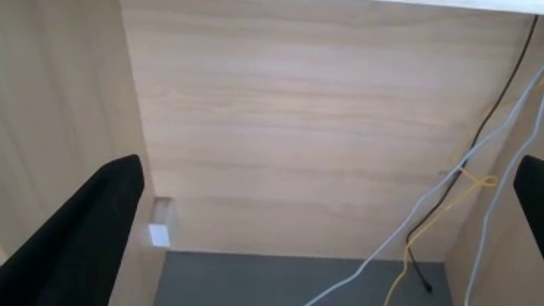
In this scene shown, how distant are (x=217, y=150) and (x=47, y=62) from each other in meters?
0.477

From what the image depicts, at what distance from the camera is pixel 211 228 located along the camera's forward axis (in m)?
1.194

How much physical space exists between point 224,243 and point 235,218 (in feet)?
0.323

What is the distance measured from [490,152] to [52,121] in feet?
2.663

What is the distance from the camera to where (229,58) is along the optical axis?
888 mm

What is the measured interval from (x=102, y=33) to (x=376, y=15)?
0.423 metres

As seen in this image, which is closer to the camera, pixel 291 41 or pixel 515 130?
pixel 291 41

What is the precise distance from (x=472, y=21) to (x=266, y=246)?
697 mm

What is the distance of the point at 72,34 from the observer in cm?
65.3

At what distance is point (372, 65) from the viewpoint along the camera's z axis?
0.895m

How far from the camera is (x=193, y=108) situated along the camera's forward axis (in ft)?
3.148

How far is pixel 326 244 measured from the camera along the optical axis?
123.5cm

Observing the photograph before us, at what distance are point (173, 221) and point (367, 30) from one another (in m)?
0.569

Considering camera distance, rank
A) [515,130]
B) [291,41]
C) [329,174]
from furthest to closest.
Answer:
[329,174] → [515,130] → [291,41]

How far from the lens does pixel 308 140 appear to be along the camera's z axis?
100.9cm

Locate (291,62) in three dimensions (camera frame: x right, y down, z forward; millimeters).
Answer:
(38, -153, 893)

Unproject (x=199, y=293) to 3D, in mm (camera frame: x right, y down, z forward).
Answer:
(-165, 337, 1181)

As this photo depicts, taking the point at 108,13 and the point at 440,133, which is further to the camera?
the point at 440,133

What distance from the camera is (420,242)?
3.970 ft

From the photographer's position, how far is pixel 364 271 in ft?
4.047

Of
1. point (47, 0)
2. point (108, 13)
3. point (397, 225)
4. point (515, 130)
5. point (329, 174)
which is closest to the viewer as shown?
point (47, 0)

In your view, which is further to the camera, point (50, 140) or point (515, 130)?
point (515, 130)

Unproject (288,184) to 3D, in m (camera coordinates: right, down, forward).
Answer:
(0.041, 0.074, 1.093)
